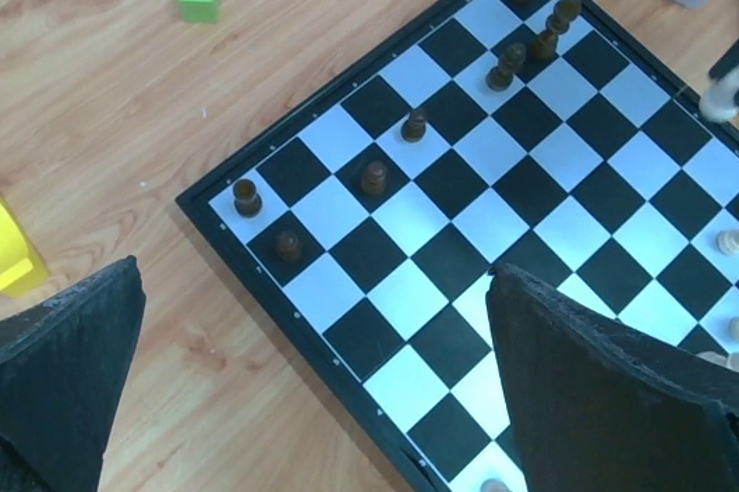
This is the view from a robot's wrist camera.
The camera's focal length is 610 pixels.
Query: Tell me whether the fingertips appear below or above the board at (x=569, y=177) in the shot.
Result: below
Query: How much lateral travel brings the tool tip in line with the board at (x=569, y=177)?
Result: 161 mm right
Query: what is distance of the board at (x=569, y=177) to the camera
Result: about 387 mm
